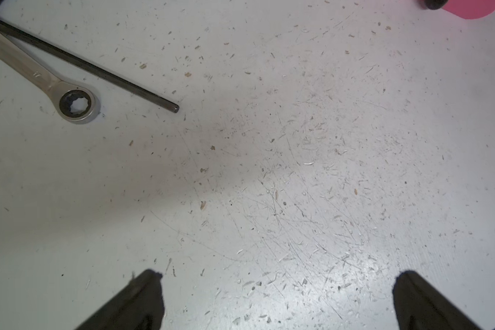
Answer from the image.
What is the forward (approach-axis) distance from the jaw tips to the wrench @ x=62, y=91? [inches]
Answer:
Approx. 6.3 in.
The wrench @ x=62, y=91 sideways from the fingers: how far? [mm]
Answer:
Left: 204 mm.
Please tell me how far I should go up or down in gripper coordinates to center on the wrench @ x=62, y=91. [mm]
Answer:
Up: 26 mm.
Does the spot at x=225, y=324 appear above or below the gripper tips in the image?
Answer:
Below.
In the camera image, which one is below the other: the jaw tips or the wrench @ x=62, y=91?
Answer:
The jaw tips.
